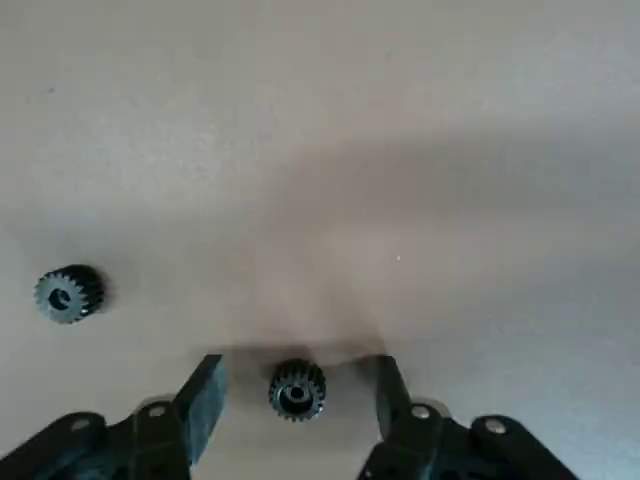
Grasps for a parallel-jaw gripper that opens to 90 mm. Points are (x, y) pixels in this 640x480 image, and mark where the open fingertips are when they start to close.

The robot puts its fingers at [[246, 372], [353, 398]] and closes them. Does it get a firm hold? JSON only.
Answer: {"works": true}

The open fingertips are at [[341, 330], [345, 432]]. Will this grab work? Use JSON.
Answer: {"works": false, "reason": "slips"}

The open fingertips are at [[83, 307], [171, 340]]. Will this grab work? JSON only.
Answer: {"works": false, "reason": "finger_hits_object"}

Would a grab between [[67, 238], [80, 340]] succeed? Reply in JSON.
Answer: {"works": true}

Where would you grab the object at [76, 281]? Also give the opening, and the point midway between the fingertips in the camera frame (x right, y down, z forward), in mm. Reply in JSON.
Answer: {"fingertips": [[47, 242], [102, 339]], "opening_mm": 44, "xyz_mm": [-98, 19, 154]}

